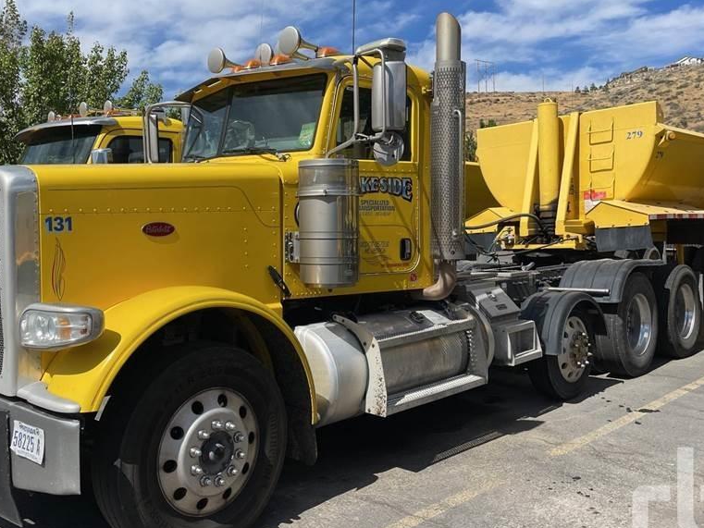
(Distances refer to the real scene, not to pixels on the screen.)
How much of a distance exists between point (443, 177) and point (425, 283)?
792mm

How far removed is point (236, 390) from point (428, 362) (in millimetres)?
1770

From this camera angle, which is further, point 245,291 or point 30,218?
point 245,291

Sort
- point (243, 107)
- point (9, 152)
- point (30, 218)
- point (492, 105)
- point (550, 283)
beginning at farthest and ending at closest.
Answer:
1. point (492, 105)
2. point (9, 152)
3. point (550, 283)
4. point (243, 107)
5. point (30, 218)

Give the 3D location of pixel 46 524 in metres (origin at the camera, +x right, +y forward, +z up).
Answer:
(-1.73, 3.97, -1.48)

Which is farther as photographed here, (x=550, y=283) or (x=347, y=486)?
(x=550, y=283)

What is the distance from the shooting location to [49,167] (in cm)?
346

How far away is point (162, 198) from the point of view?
3.72 metres

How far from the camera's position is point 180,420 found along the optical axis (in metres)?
3.49

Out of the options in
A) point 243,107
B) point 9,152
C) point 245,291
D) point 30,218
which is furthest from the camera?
point 9,152

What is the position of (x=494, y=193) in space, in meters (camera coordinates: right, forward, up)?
(1.95, 9.83, 0.97)

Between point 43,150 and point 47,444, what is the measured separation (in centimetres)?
587

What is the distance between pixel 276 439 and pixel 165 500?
72cm

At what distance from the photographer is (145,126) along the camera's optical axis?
18.2ft

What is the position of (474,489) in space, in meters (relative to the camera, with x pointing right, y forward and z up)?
(0.76, 4.52, -1.41)

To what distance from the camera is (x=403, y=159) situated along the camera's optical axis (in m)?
5.04

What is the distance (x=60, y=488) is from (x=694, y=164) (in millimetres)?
8609

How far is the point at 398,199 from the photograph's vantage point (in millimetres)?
4950

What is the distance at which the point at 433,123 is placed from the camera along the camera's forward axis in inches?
204

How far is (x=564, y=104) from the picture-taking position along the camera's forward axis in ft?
174

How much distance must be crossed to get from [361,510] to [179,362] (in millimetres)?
1501

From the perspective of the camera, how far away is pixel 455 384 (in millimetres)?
5162

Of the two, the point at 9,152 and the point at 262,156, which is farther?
the point at 9,152
